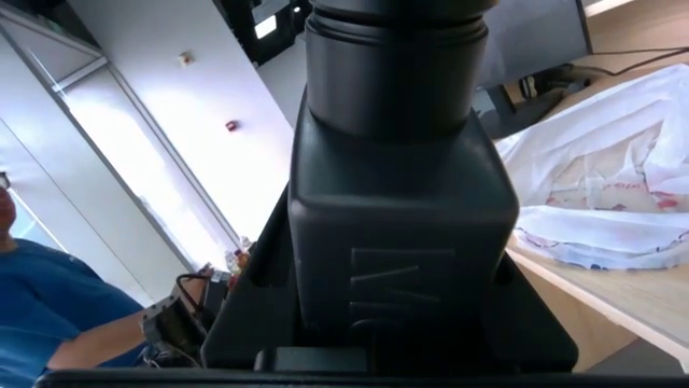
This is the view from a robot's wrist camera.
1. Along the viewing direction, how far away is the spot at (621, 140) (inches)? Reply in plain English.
The spot at (621, 140) appears at a camera distance of 19.0 inches.
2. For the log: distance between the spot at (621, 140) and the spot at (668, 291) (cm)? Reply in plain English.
Going straight from the spot at (621, 140) to the spot at (668, 291) covers 25.5 centimeters.
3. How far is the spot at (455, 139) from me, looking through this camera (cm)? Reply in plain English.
The spot at (455, 139) has a depth from the camera of 6.5 centimeters.
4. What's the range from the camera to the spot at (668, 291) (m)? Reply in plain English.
In this image, the depth of the spot at (668, 291) is roughly 0.310 meters.
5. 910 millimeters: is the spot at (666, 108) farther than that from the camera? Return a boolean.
False
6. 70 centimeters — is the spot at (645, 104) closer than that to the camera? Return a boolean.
True
